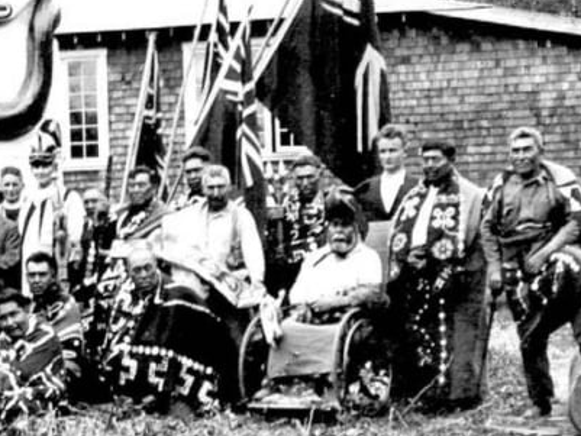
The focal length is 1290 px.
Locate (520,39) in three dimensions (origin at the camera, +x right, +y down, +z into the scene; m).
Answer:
(2.94, -2.28, 16.53)

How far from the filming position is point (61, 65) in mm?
17242

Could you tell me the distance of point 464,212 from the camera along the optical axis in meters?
8.11

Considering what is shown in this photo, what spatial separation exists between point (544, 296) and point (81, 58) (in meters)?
11.0

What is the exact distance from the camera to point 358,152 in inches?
361

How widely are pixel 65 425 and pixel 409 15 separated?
1024 cm

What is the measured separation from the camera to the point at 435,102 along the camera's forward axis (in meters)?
16.8

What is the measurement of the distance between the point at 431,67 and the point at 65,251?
858cm

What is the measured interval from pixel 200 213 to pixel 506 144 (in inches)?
346

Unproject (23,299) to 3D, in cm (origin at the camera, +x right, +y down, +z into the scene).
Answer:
(-170, 52, 815)

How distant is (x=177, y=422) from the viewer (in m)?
7.76

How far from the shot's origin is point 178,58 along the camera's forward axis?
17.1 meters

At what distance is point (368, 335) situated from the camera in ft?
26.0

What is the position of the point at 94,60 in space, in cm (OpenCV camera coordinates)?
(-267, -216, 1742)

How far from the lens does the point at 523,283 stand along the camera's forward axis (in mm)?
7776

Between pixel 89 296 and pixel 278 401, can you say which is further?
pixel 89 296

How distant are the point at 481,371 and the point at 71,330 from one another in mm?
2627

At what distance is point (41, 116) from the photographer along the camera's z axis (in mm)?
8833

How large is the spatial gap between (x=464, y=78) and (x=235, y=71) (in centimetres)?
725

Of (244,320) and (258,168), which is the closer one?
(244,320)

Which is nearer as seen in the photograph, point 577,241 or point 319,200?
point 577,241
